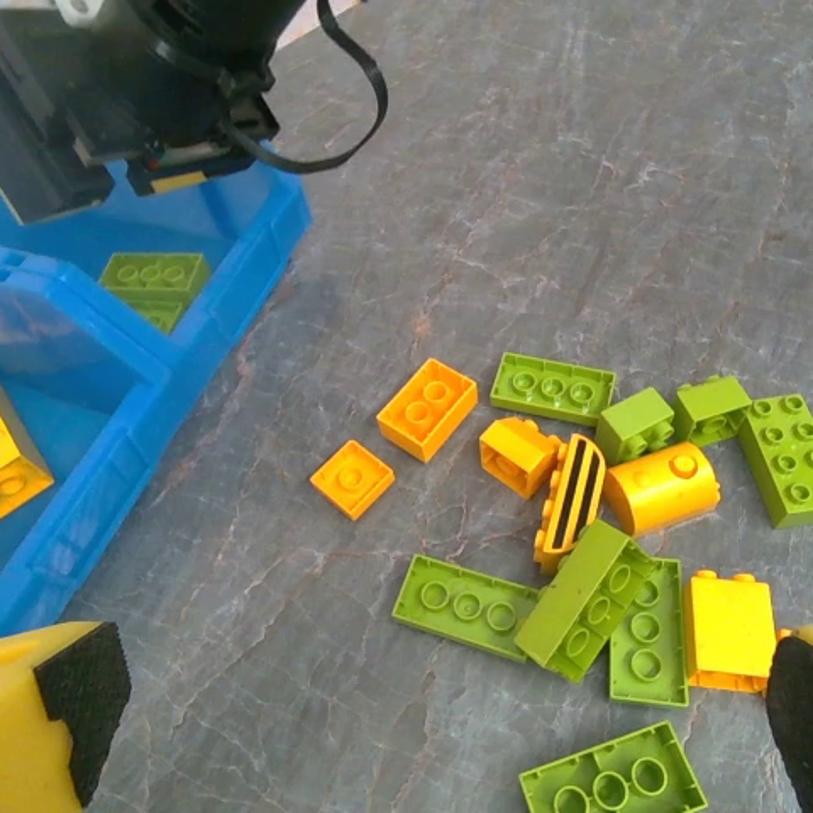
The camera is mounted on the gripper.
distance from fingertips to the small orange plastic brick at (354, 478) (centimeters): 26
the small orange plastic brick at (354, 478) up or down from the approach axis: down
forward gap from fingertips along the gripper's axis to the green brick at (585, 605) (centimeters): 14
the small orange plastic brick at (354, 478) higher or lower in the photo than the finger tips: higher
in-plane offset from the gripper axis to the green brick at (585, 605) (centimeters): right: 6, down: 12
